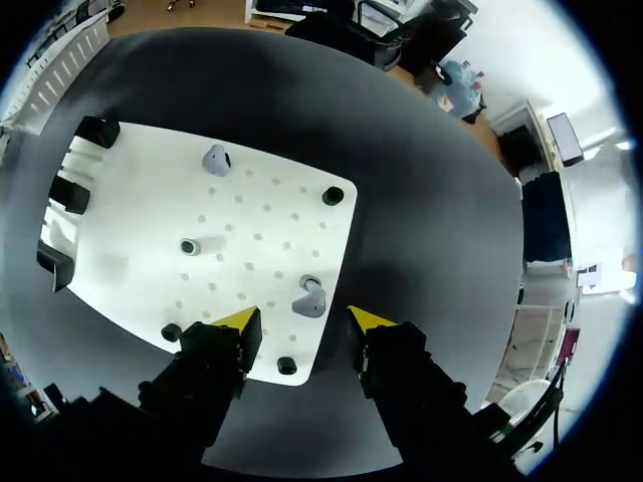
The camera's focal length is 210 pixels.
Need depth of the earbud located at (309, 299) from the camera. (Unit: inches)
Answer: 4.3 inches.
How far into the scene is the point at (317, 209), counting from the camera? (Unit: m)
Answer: 0.148 meters.
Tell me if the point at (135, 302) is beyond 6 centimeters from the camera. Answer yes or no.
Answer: Yes.
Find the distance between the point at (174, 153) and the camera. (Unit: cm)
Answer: 12.7 centimeters.
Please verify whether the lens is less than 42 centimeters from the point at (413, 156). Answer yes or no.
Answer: Yes.
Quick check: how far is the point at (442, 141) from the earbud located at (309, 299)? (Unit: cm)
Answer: 24.1 centimeters.
